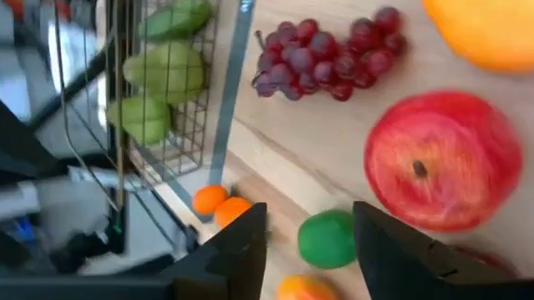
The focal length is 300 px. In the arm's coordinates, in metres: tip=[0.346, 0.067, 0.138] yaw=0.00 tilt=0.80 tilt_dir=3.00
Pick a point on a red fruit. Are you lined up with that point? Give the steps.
Red fruit: at (387, 17)
Where the gripper would land if it went straight down: (398, 172)
Error right in the image ~ -0.043 m
Error up in the image ~ 0.089 m
Image right, in the arm's axes = (cos(yaw), sin(yaw)) = (cos(0.00), sin(0.00)) = (1.000, 0.000)
Image up, in the arm's axes = (-sin(yaw), cos(yaw)) = (0.000, 1.000)
Move = error right * image right + error up * image up = -0.043 * (1.000, 0.000) + 0.089 * (0.000, 1.000) = (-0.043, 0.089) m
Target = tip + move = (0.346, 0.067) + (-0.043, 0.089) = (0.303, 0.156) m
Distance to move = sqrt((-0.043)**2 + 0.089**2) = 0.099 m
Lined up (within 0.02 m)? 0.099 >= 0.02, so no
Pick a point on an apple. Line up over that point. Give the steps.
Apple: at (443, 158)
Where the gripper would land if it went straight down: (398, 172)
Error right in the image ~ 0.021 m
Error up in the image ~ 0.011 m
Image right, in the arm's axes = (cos(yaw), sin(yaw)) = (cos(0.00), sin(0.00)) = (1.000, 0.000)
Image up, in the arm's axes = (-sin(yaw), cos(yaw)) = (0.000, 1.000)
Move = error right * image right + error up * image up = 0.021 * (1.000, 0.000) + 0.011 * (0.000, 1.000) = (0.021, 0.011) m
Target = tip + move = (0.346, 0.067) + (0.021, 0.011) = (0.367, 0.078) m
Distance to move = sqrt(0.021**2 + 0.011**2) = 0.024 m
Lined up already (within 0.02 m)? 0.024 >= 0.02, so no
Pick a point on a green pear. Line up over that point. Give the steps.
Green pear: at (165, 70)
Where the gripper would land if it went straight down: (398, 172)
Error right in the image ~ -0.288 m
Error up in the image ~ 0.059 m
Image right, in the arm's axes = (cos(yaw), sin(yaw)) = (cos(0.00), sin(0.00)) = (1.000, 0.000)
Image up, in the arm's axes = (-sin(yaw), cos(yaw)) = (0.000, 1.000)
Move = error right * image right + error up * image up = -0.288 * (1.000, 0.000) + 0.059 * (0.000, 1.000) = (-0.288, 0.059) m
Target = tip + move = (0.346, 0.067) + (-0.288, 0.059) = (0.058, 0.126) m
Distance to move = sqrt((-0.288)**2 + 0.059**2) = 0.294 m
Lined up already (within 0.02 m)? 0.294 >= 0.02, so no
